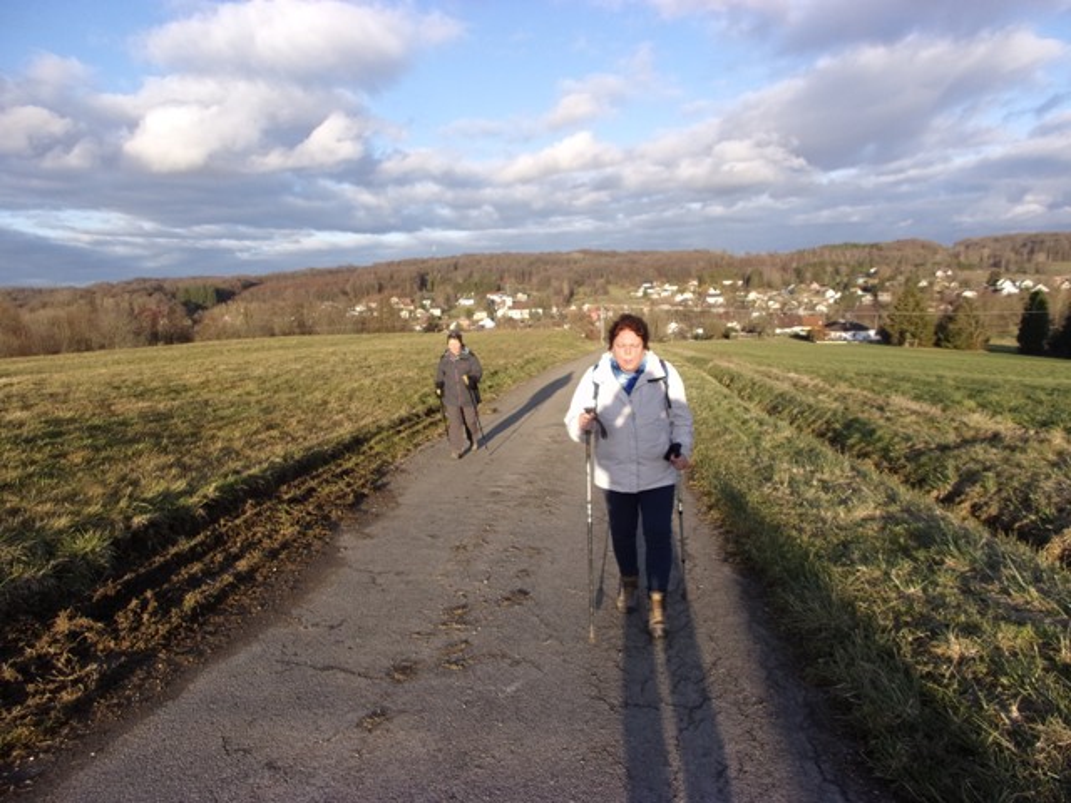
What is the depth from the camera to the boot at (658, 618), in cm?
387.0
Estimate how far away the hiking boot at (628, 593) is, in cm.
419.7
